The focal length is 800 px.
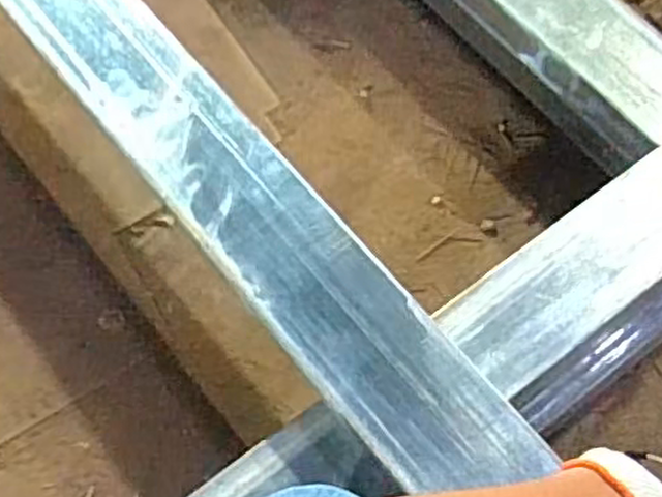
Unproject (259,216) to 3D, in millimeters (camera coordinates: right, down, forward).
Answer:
(-55, -24, 672)

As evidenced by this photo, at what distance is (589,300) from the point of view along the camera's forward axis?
663mm

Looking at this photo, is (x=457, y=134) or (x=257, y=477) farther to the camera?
(x=457, y=134)

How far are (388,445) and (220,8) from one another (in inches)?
28.22

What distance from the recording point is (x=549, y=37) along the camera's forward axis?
2.628 ft

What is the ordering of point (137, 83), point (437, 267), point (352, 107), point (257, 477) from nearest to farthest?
1. point (257, 477)
2. point (137, 83)
3. point (437, 267)
4. point (352, 107)

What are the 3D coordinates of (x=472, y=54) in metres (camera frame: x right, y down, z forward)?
(0.176, -0.235, 0.990)

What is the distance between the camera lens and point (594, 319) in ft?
2.151

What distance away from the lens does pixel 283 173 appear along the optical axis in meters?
0.688

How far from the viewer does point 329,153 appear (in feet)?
3.152

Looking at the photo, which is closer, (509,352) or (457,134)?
(509,352)

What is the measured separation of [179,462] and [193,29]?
55.7cm

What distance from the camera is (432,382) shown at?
1.918 feet

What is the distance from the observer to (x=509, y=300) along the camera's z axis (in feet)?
2.216

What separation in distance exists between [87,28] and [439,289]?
1.364 ft

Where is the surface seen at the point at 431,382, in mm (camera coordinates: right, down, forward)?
(76, 100, 585)

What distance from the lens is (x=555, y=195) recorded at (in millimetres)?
889

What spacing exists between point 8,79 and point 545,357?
769 millimetres

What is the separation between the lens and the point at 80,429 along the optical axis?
2.767 feet

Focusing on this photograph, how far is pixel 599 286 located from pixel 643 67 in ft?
0.817

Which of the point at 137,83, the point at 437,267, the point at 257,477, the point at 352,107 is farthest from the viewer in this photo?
the point at 352,107

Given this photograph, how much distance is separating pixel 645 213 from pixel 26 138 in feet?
2.360

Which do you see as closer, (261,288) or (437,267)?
(261,288)
